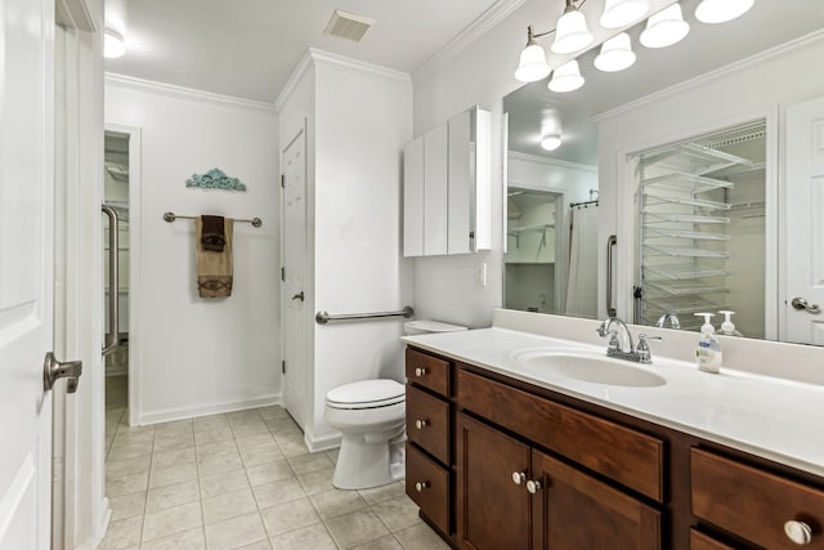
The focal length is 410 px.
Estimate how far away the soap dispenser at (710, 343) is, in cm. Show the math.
Edge pixels: (708, 312), (709, 373)
Real size ~ 17.3 cm
Size in the image = sqrt((709 - 708)**2 + (373 - 312)**2) = 61 px
Depth = focal length * real size / size in the image = 410 * 17.3 / 61 = 116.3 cm
